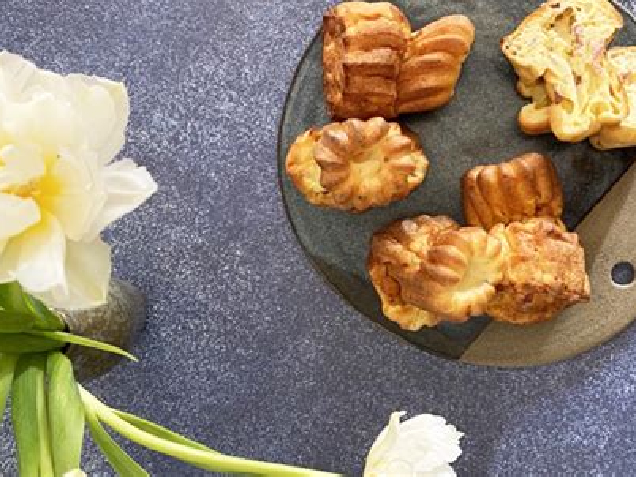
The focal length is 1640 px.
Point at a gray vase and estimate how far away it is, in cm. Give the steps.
Location: (106, 329)
Opposite edges: (75, 373), (135, 288)
Span in the image = √((135 − 75)² + (373 − 288)²) = 104 px
Physical span ≈ 6.3 cm
Depth = focal length × physical span / span in the image = 1640 × 6.3 / 104 = 99.3 cm
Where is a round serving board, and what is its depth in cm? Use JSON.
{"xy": [484, 135], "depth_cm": 95.9}
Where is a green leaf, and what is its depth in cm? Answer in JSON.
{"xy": [81, 341], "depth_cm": 79.5}
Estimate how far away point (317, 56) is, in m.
0.967
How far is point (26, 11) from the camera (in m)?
1.069
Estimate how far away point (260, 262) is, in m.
1.058
